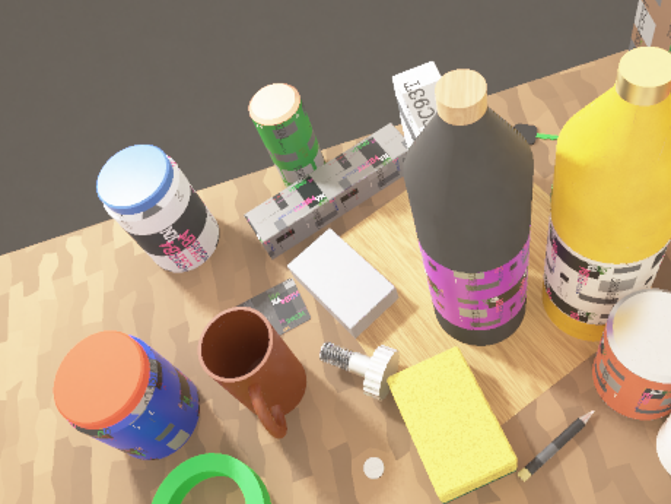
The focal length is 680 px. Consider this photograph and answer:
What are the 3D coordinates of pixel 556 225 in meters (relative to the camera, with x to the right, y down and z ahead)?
(0.164, -0.020, 0.502)

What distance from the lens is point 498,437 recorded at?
56.3cm

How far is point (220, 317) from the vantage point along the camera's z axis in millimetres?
588

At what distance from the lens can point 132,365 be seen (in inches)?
22.42

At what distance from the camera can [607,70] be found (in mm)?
757

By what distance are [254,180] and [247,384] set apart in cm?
29.9

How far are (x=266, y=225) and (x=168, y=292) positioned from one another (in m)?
0.136

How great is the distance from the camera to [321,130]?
1.806 meters

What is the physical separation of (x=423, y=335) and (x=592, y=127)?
0.299m

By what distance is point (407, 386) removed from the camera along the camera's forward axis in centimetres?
59.9

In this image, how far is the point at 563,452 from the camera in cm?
58.2

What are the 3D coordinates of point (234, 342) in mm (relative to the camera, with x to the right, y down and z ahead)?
(-94, 83, 629)

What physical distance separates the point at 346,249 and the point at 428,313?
0.104 meters

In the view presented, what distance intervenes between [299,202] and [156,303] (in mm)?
192

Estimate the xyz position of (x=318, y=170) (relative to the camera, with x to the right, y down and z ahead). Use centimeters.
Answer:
(-1.8, -8.9, 72.9)

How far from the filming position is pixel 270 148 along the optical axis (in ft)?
2.276

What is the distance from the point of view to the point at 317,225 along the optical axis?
0.730 m

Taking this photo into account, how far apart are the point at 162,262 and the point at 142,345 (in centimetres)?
15.0
